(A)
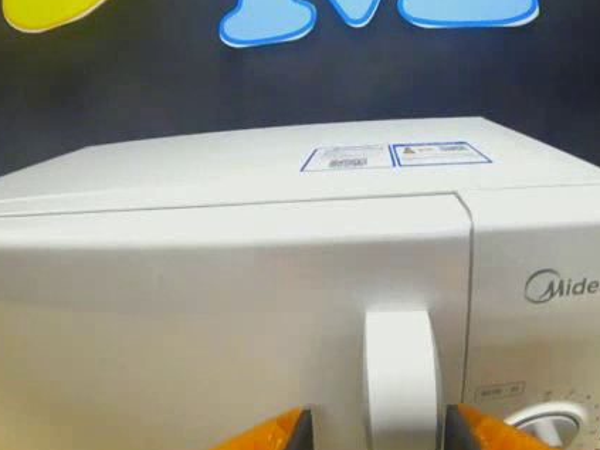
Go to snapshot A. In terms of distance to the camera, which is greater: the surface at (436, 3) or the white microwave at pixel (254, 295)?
the surface at (436, 3)
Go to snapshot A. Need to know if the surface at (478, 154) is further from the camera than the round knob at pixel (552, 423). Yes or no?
yes
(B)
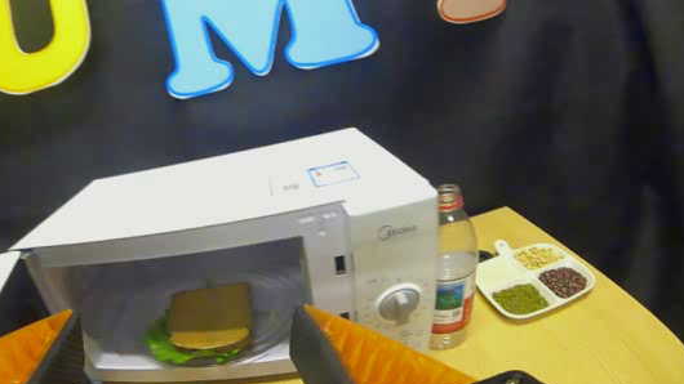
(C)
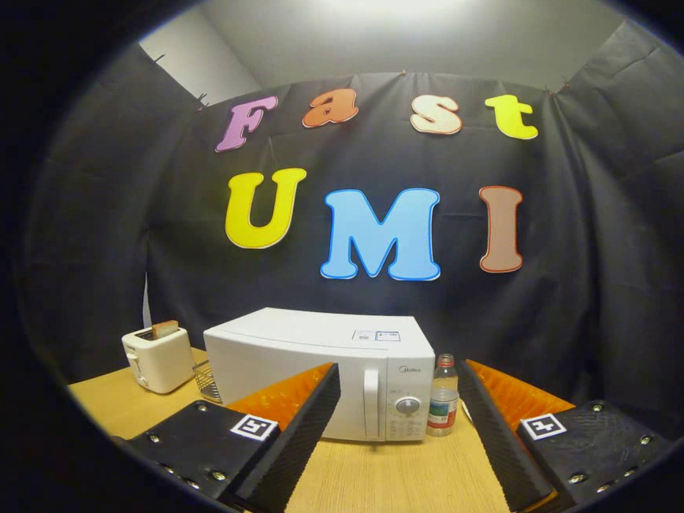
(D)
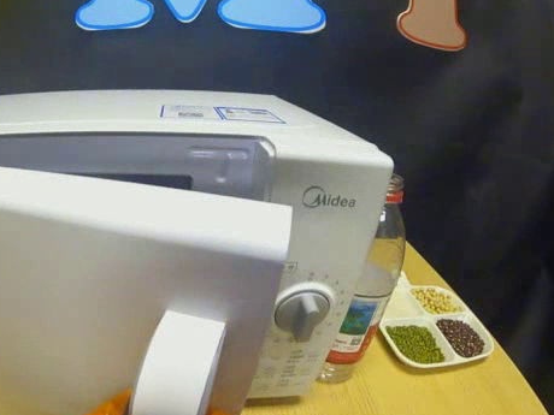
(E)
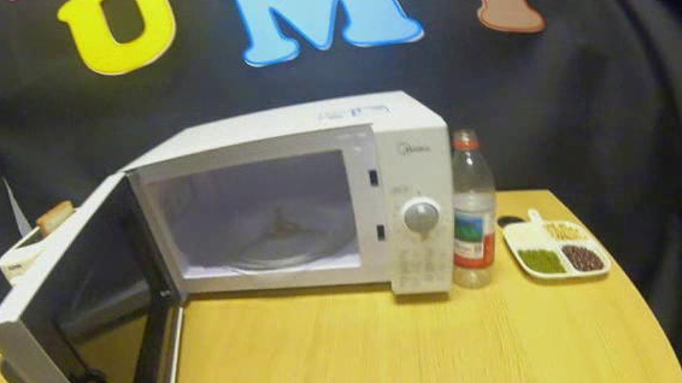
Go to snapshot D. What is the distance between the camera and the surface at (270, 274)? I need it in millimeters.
roughly 110 millimeters
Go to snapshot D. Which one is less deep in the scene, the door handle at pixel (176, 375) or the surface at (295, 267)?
the door handle at pixel (176, 375)
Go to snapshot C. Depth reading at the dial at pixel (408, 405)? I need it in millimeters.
roughly 315 millimeters
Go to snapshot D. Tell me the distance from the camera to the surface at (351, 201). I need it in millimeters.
roughly 205 millimeters
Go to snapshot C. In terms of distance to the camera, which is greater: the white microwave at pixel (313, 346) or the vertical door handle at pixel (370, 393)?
the white microwave
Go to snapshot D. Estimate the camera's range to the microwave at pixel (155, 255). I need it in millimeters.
roughly 106 millimeters
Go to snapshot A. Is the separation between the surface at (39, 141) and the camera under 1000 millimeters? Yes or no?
yes
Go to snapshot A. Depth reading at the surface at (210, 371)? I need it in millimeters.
roughly 145 millimeters
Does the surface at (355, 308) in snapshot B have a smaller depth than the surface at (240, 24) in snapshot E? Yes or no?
yes
